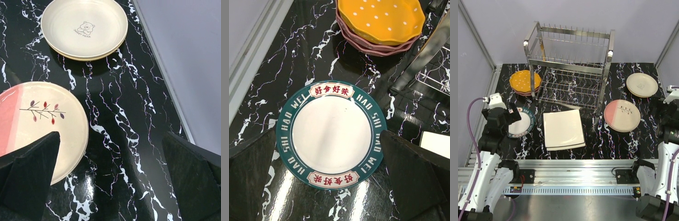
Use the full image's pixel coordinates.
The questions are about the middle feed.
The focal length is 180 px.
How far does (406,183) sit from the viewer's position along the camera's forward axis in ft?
0.335

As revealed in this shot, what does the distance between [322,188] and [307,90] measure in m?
0.178

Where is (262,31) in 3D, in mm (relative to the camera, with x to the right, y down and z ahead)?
(-181, -187, 412)

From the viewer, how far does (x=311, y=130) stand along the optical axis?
0.335 meters

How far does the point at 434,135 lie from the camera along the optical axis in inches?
12.60

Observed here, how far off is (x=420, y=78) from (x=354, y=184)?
0.869 ft

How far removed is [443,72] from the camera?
0.410 metres

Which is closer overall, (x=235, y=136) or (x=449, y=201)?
(x=449, y=201)

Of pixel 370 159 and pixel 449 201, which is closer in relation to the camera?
pixel 449 201

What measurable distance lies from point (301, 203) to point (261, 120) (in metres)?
0.168

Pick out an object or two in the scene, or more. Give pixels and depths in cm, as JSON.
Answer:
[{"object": "orange plate", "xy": [381, 18], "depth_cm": 38.1}, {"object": "rack post", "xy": [432, 46], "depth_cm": 24.8}]

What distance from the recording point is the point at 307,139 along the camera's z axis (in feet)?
1.078

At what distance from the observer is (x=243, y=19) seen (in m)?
0.400

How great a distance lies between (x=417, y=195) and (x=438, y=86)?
14.46 inches

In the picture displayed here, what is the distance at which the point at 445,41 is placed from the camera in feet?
0.787

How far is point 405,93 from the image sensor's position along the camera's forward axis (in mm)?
384

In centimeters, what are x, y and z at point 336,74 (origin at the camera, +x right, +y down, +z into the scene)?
(-0.7, -7.8, 38.5)
